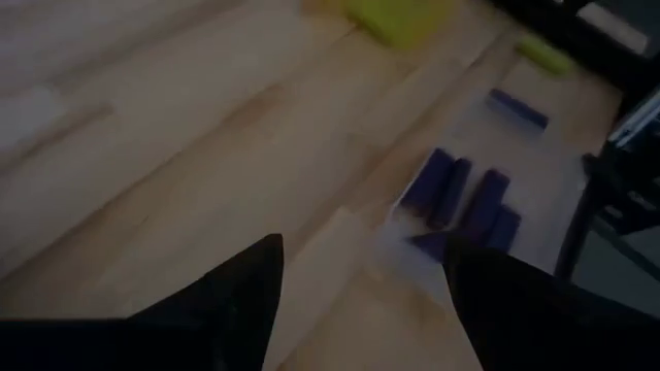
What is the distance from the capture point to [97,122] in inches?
11.49

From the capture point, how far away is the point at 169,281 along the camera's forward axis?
25.0 centimetres

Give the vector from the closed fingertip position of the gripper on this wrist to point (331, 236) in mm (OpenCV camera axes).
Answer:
(-11, 23, 184)

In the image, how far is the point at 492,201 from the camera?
0.327 meters

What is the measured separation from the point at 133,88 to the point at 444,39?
1.246ft

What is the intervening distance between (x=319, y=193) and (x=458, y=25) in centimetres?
34.0

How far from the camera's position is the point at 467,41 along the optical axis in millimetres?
455

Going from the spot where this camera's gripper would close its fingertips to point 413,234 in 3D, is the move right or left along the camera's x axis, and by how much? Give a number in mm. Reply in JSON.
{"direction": "right", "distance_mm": 65}

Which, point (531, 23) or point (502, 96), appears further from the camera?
point (531, 23)

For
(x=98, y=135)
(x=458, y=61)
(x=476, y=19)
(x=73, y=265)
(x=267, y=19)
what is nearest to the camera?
(x=73, y=265)

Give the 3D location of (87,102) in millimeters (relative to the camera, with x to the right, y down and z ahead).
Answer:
(-221, -78, 297)

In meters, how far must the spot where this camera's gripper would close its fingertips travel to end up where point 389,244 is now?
0.199

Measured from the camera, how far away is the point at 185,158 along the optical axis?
0.968ft

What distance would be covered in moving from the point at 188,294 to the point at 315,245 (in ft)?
0.731

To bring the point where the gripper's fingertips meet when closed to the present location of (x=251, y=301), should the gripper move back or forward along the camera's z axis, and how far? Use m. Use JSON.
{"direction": "back", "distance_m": 0.033}

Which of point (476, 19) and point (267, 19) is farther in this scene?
point (476, 19)

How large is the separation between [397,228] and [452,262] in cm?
21.6

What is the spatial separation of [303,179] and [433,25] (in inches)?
11.19

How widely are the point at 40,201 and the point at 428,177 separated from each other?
0.326 meters

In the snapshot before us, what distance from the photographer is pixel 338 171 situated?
32.3cm

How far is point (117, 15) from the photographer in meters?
0.346

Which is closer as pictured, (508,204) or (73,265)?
(73,265)

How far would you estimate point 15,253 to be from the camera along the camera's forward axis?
237mm

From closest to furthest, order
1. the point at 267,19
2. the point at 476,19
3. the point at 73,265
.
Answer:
the point at 73,265 < the point at 267,19 < the point at 476,19

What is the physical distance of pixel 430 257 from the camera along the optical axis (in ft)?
0.998

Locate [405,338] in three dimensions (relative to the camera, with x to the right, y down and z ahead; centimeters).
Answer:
(6.0, 12.1, 27.0)

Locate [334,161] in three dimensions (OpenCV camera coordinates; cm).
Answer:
(0.2, -2.7, 32.7)
